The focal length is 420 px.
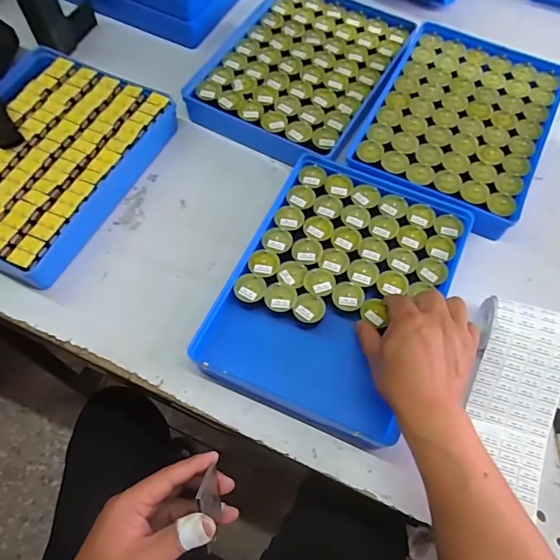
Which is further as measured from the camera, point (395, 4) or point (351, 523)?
point (395, 4)

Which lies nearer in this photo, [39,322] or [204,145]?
[39,322]

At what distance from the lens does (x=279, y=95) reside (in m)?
0.654

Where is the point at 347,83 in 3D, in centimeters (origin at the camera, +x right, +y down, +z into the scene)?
(9.6, -26.9, 67.0)

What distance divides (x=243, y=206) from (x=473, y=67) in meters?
0.411

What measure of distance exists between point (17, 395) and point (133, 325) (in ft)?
3.149

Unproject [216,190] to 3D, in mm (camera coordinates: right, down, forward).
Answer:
(-86, -111, 600)

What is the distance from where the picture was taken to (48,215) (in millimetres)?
511

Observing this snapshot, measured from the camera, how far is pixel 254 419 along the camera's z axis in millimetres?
434

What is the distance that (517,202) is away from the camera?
1.843ft

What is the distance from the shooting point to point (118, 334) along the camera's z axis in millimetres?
479

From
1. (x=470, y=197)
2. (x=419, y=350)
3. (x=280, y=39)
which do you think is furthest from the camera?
(x=280, y=39)

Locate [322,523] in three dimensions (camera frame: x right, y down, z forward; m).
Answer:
(0.054, 0.314, 0.497)

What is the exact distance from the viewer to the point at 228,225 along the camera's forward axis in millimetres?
574

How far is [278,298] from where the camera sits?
477mm

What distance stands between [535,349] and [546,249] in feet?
0.613

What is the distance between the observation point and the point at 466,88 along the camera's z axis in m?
0.674

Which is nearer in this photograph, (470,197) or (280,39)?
(470,197)

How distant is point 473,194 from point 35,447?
1221 millimetres

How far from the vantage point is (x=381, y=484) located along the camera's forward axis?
39.7cm

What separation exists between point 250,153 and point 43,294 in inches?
13.22

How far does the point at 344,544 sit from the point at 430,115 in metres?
0.597

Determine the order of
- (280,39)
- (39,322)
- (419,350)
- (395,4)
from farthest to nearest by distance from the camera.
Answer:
(395,4) → (280,39) → (39,322) → (419,350)
